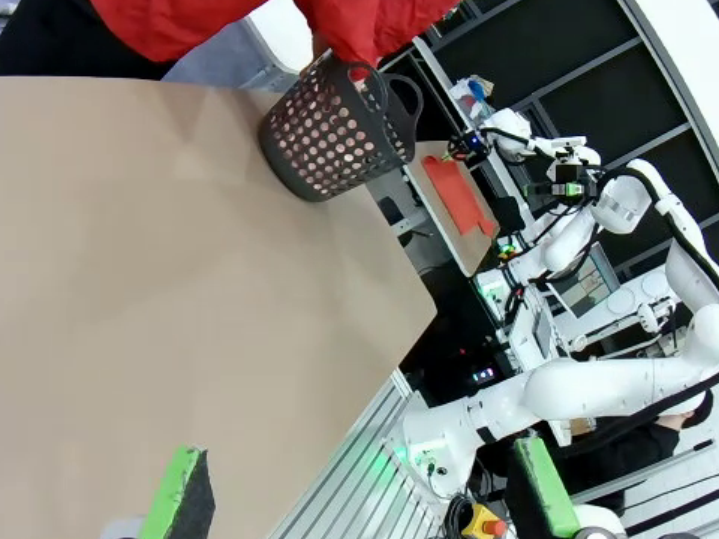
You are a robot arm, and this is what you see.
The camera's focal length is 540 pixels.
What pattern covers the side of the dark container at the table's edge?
Rows of round holes
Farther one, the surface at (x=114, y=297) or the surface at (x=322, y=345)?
the surface at (x=322, y=345)
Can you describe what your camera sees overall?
You are looking at a mostly bare tan tabletop, with a person in red at its edge beside a dark basket with holes in it. White robot arms and another table with a red cloth-like item on it are off to the right. Parts of your green-and-dark gripper fingers show along the bottom.
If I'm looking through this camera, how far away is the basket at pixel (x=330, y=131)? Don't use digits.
thirty-three inches
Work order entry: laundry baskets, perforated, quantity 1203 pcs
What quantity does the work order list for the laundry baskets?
The work order lists 1203 pcs.
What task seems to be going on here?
A person in red seems to be placing a basket on the table or taking it away.
